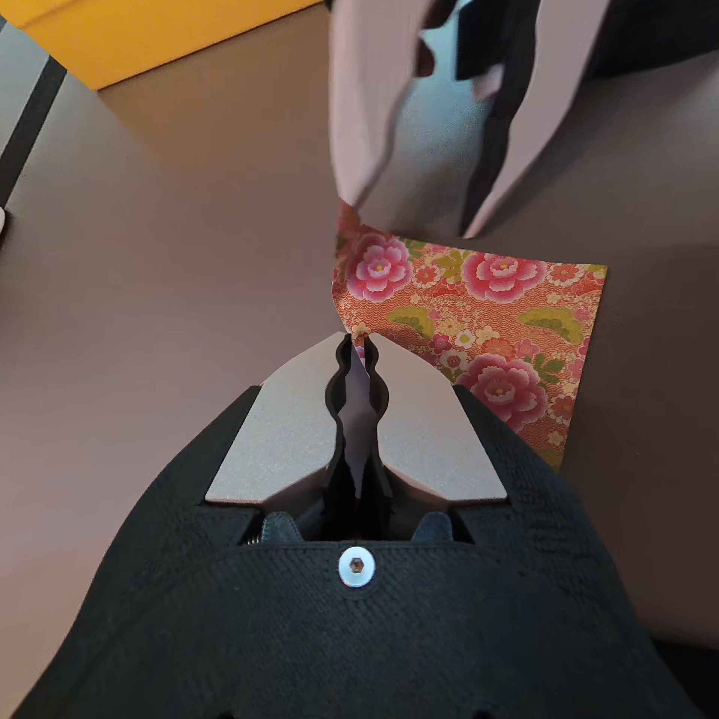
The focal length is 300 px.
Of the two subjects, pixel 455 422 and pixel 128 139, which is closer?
pixel 455 422

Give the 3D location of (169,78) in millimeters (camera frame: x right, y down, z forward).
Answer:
(-165, -243, 262)

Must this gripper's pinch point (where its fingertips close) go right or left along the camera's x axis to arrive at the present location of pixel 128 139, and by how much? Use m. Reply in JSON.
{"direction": "left", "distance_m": 0.193}

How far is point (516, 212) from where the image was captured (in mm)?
146

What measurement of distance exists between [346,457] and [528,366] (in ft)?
0.288

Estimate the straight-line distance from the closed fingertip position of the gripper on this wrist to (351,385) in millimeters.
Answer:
23

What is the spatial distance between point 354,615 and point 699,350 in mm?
150

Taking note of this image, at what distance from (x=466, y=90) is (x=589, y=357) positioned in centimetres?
16.5

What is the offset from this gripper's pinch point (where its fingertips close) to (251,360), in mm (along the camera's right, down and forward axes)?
(-58, 10, 21)

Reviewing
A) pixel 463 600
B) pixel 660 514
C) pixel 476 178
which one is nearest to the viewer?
pixel 463 600

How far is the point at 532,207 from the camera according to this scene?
14.4 centimetres

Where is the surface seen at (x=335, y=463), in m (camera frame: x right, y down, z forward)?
(-0.006, 0.025, 0.071)

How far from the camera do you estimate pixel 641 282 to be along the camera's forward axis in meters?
0.123

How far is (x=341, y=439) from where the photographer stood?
7.7 cm

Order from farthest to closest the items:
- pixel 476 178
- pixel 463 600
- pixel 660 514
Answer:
pixel 476 178
pixel 660 514
pixel 463 600

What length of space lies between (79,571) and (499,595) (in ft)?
0.708

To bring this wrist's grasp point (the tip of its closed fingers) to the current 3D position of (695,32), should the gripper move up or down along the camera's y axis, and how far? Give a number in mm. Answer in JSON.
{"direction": "up", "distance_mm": 135}

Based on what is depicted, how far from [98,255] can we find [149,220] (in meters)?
0.048

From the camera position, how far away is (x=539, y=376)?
0.405ft

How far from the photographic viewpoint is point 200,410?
0.541ft

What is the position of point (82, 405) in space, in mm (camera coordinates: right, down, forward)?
(-173, 29, 189)

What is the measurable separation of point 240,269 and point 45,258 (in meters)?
0.189

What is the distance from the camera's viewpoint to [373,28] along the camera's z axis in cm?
8.7

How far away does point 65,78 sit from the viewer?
0.316 meters

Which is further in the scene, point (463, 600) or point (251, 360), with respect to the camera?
point (251, 360)

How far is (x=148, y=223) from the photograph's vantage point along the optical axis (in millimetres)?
218

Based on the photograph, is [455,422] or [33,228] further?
[33,228]
